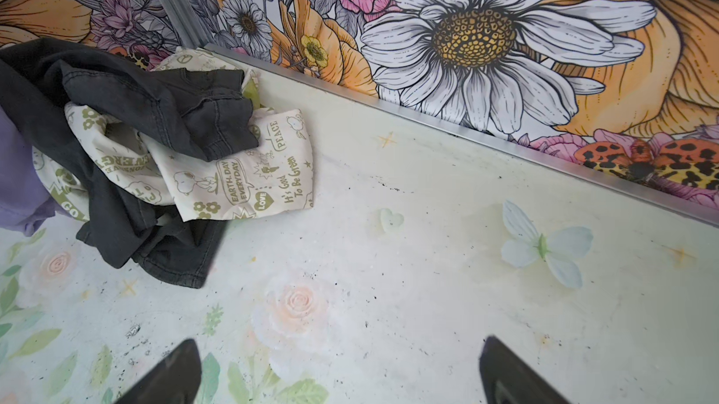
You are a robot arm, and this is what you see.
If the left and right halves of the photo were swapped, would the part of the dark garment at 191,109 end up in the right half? yes
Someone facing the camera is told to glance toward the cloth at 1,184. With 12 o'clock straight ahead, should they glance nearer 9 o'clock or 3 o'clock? 3 o'clock
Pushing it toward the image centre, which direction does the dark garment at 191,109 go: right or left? right
